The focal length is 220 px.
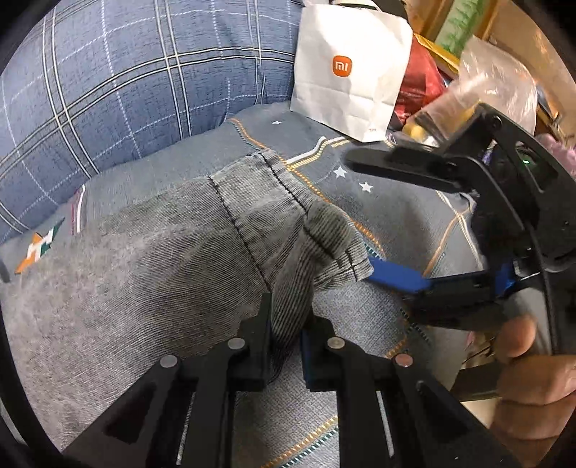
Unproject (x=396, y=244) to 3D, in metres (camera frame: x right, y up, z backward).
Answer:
(0.109, -0.004, -0.198)

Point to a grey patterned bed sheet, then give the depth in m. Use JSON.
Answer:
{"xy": [403, 202], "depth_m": 0.232}

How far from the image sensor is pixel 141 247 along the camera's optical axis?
154 millimetres

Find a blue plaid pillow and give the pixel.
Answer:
(126,83)

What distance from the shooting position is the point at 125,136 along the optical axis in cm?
23.2

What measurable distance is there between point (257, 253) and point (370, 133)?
0.854 ft

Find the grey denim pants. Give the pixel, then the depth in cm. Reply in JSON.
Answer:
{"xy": [172, 259], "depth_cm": 15.2}

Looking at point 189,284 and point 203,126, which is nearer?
point 189,284

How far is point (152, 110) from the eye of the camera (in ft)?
0.766

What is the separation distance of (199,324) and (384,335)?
0.447 feet

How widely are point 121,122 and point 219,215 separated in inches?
9.12

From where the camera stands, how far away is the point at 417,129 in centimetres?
30.4

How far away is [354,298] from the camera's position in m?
0.160

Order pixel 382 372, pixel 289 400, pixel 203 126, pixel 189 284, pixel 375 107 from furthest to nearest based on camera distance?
pixel 203 126 > pixel 375 107 > pixel 189 284 > pixel 289 400 > pixel 382 372

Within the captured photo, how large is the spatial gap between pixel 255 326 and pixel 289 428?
8.6 centimetres

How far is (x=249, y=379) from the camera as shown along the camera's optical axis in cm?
6.6

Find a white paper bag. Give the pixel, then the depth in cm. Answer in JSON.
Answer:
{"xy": [349, 69], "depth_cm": 23.3}

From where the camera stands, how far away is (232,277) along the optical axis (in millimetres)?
153

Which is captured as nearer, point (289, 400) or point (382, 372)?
point (382, 372)

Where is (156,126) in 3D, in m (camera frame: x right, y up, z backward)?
(-0.194, 0.172, -0.258)

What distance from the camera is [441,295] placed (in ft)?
0.370
